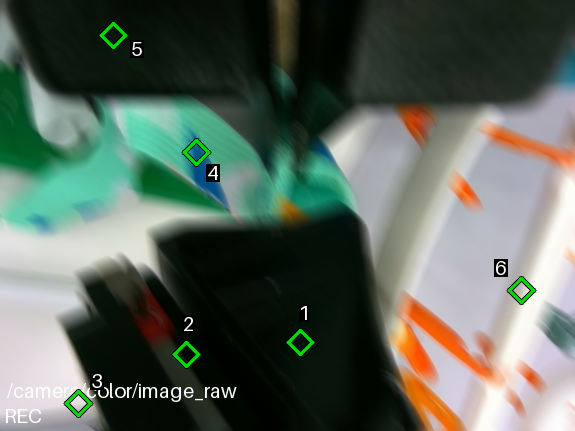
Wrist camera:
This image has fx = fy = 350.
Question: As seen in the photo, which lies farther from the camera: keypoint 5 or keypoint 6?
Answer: Keypoint 6.

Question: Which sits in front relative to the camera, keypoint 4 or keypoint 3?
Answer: Keypoint 4.

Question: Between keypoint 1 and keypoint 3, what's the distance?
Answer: 67.5 centimetres.

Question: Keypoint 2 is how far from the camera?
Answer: 7.0 centimetres.

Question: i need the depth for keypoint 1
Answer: 8.0 centimetres.

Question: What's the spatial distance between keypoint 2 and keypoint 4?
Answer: 15.1 centimetres.

